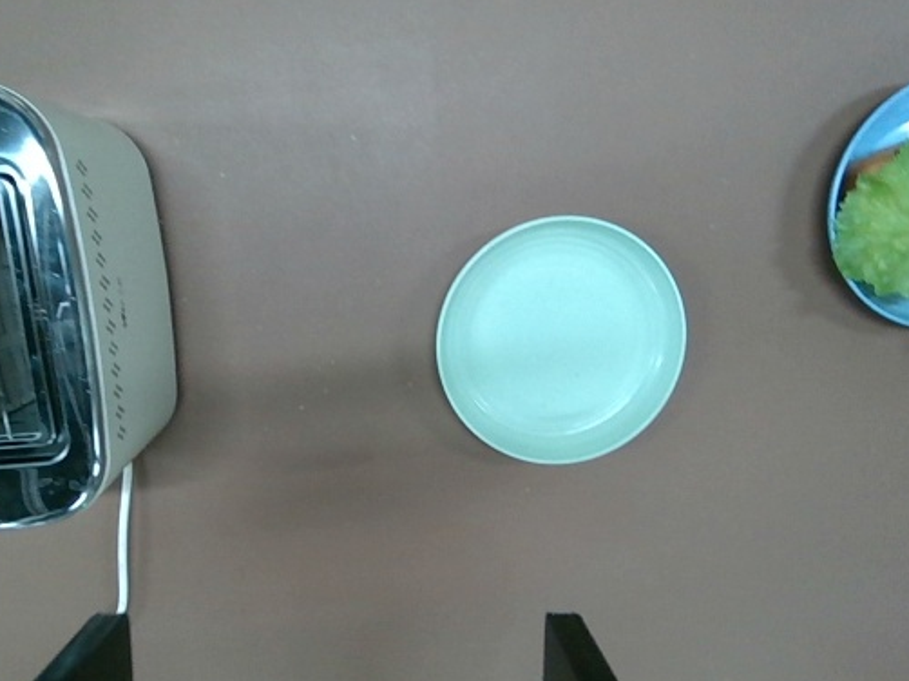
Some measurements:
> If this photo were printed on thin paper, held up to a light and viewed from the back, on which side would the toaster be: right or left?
right
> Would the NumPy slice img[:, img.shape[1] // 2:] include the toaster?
no
